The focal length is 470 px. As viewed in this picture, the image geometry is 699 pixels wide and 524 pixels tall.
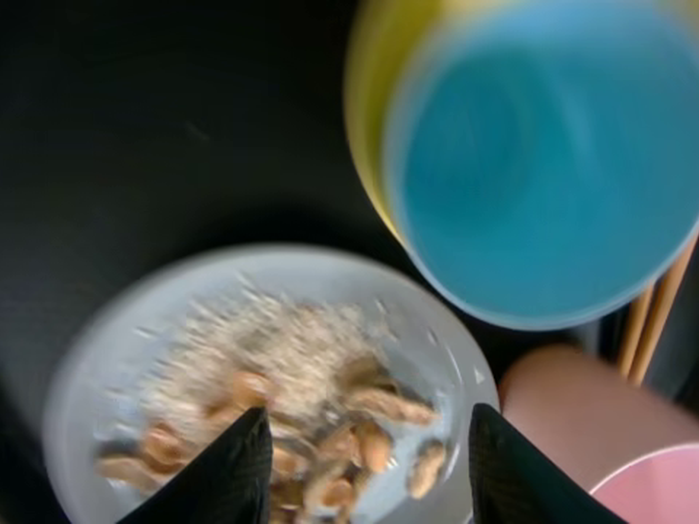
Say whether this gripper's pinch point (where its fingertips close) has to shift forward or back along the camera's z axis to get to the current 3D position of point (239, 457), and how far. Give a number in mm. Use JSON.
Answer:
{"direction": "back", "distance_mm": 20}

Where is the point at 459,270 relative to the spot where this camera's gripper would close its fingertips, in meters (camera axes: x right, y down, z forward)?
(0.025, -0.032, 0.029)

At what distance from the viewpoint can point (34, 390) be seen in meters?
0.209

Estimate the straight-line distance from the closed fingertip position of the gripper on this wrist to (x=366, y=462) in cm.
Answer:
13.4

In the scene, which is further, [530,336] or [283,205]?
[530,336]

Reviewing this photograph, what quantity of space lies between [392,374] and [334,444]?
0.041m

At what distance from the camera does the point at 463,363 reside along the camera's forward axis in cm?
20.3

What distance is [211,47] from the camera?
0.171m

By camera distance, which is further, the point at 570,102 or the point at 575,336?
the point at 575,336

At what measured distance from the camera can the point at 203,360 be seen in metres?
0.198

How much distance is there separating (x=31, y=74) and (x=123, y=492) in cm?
17.5

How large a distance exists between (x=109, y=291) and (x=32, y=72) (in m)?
0.084

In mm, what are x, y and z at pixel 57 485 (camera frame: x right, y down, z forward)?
(-134, 103, 223)

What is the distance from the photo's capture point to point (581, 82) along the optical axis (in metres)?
0.132

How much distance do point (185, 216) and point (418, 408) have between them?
0.130 meters

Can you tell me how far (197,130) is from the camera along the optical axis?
180 mm

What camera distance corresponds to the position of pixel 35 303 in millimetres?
197

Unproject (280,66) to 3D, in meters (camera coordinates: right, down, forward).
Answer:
(-0.025, -0.072, 0.175)

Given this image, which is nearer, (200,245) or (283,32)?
(283,32)

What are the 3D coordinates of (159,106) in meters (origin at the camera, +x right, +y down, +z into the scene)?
(-0.069, -0.057, 0.177)

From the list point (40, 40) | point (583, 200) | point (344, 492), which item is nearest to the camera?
point (583, 200)

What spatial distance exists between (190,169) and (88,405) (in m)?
0.106

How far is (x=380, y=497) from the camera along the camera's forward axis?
0.232 m

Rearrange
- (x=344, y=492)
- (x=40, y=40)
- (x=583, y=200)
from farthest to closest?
(x=344, y=492) > (x=40, y=40) > (x=583, y=200)

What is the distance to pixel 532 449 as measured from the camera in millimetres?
72

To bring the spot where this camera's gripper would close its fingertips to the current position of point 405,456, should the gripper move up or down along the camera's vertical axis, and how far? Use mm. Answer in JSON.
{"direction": "down", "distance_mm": 60}

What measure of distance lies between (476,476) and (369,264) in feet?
0.350
